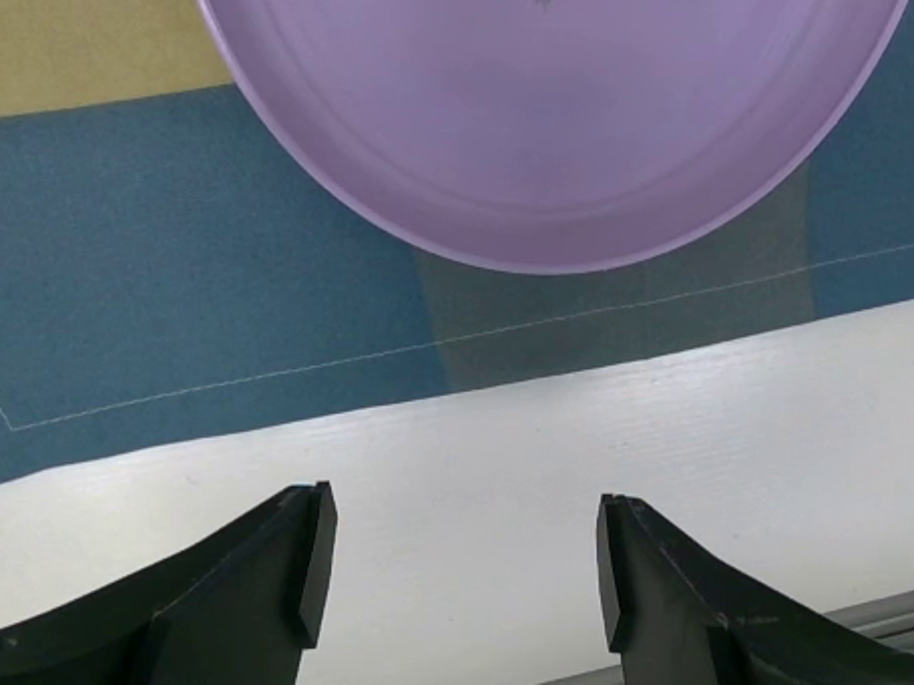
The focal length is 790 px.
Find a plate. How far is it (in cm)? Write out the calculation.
Pixel: (525, 101)
Edges: (250, 102), (850, 102)
Size in pixels = 850 - 250 = 600 px
Physical size ≈ 17.0 cm
Distance = focal length · physical size / size in pixels = 790 · 17.0 / 600 = 22.4 cm
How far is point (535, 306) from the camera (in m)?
0.270
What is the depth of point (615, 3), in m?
0.229
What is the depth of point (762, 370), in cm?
30.4
